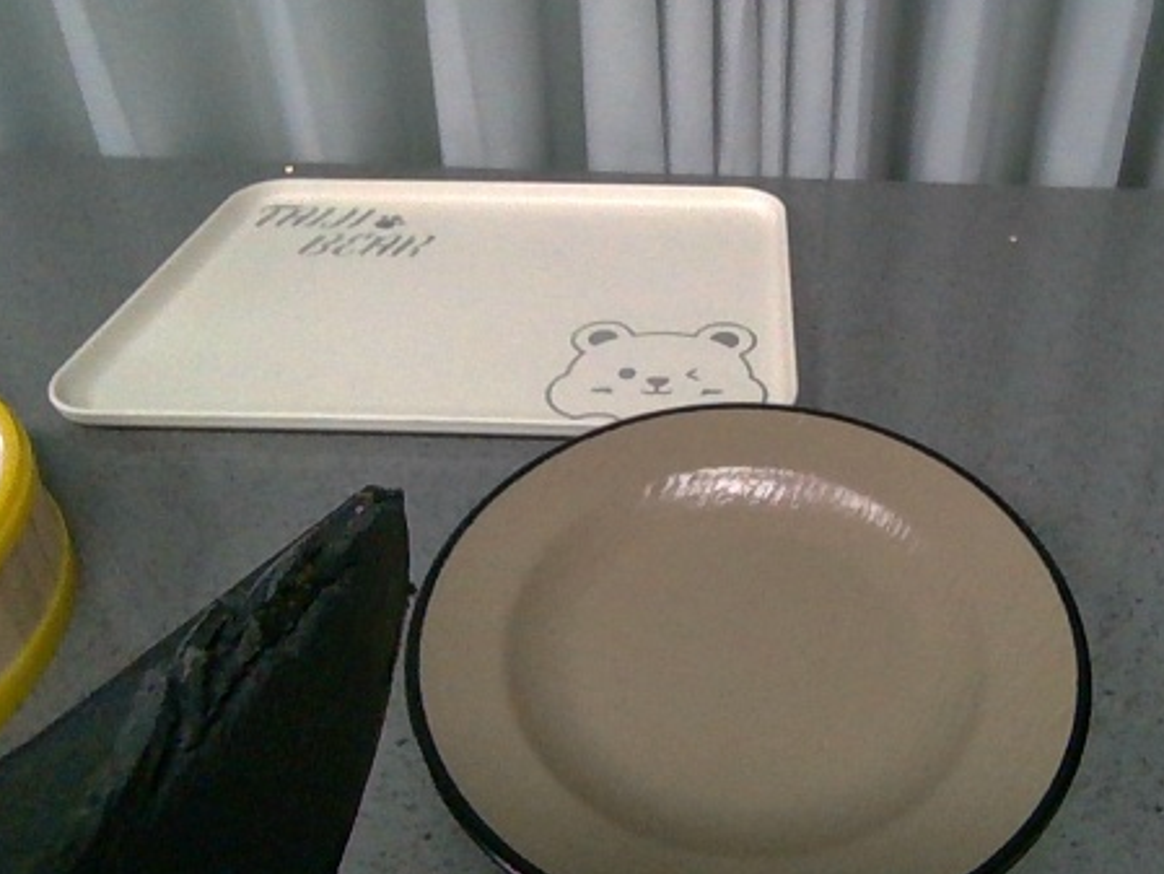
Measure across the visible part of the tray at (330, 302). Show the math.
True size: about 37.9 cm
Opposite edges: (127, 302), (790, 313)
Apparent size = sqrt((790 - 127)^2 + (313 - 302)^2) = 663 px
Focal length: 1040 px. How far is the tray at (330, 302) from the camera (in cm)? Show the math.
Depth = focal length * true size / apparent size = 1040 * 37.9 / 663 = 59.5 cm
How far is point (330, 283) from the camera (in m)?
0.626
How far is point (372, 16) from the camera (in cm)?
74.0
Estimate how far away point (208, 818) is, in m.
0.068
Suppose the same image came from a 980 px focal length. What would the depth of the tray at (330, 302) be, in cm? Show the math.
Depth = focal length * true size / apparent size = 980 * 37.9 / 663 = 56.0 cm
